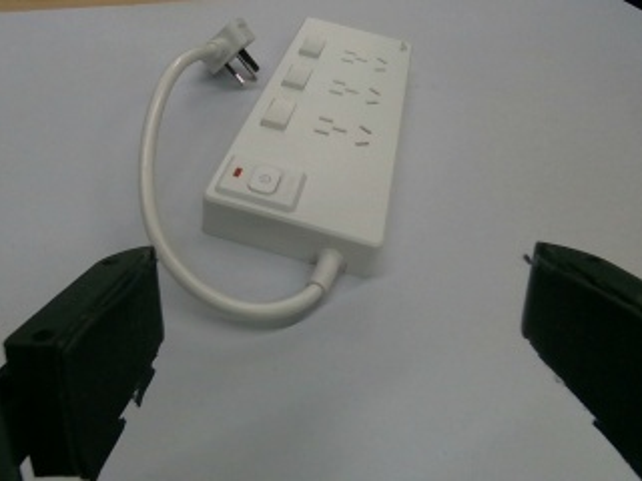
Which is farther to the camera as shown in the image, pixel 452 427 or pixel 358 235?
pixel 358 235

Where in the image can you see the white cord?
(151, 197)

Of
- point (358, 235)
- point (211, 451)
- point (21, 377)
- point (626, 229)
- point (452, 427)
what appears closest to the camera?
point (21, 377)

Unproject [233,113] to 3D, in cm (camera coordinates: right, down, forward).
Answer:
(-5.7, -8.3, 28.1)

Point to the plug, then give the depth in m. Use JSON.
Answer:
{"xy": [235, 57], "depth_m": 0.298}

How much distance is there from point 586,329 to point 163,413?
13.9 centimetres

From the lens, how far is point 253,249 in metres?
0.213

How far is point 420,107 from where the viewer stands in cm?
32.6

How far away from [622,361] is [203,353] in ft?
0.465

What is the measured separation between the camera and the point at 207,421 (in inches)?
6.20

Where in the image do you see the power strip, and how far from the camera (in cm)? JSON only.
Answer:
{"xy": [311, 135], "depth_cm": 24.0}

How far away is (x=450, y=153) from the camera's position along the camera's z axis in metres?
0.295

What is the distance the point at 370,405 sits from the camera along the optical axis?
174 millimetres

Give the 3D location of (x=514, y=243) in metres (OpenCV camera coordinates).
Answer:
(0.108, 0.002, 0.251)

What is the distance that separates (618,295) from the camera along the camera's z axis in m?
0.075

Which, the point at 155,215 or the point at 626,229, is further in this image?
the point at 626,229

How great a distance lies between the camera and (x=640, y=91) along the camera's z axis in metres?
0.412

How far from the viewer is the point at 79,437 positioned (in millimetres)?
63

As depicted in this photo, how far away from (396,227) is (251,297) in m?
0.091

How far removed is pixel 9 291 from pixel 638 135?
0.436 metres
